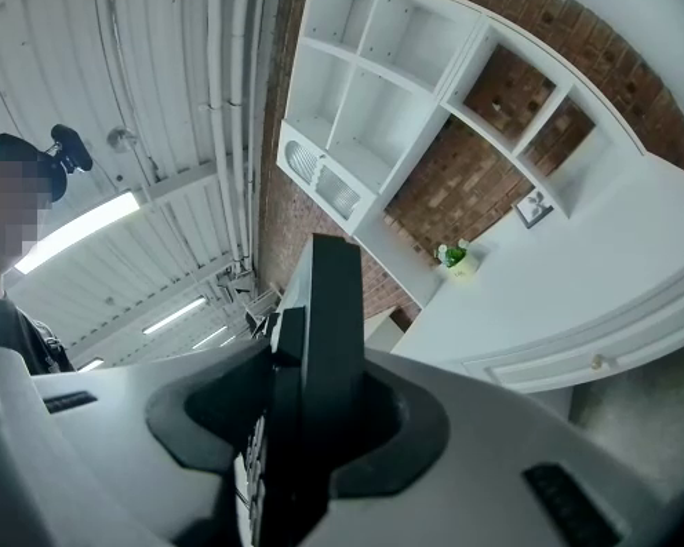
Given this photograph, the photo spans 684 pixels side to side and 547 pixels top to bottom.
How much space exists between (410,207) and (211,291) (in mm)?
4316

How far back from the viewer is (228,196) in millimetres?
1822

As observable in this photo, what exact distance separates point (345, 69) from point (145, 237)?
104.48 inches

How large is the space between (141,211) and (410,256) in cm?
217.6

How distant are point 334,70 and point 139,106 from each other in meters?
1.445

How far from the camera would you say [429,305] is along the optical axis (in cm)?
101.1

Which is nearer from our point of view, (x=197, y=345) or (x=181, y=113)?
(x=181, y=113)

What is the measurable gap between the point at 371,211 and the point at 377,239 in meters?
0.182

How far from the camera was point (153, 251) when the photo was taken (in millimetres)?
2043

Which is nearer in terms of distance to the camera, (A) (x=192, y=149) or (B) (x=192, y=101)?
(B) (x=192, y=101)

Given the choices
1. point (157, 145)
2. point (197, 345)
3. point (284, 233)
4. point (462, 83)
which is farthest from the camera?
point (197, 345)

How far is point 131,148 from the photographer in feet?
2.340

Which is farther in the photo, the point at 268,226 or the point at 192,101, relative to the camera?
the point at 268,226

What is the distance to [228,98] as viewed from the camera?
108.3 centimetres

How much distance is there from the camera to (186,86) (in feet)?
3.008

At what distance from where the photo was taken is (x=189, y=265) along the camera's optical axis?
276.7 cm

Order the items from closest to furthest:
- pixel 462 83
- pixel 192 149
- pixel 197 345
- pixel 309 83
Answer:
pixel 462 83 → pixel 309 83 → pixel 192 149 → pixel 197 345

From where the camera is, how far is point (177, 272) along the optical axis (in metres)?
2.754

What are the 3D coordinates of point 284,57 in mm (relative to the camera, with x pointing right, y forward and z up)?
(-319, 900, 1421)

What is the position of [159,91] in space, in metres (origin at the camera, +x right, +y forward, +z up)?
(-1.287, 0.790, 1.298)

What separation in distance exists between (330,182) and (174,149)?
161.5 cm

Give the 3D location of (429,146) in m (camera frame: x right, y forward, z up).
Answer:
(0.426, 0.841, 0.565)

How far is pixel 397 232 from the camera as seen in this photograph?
49.77 inches
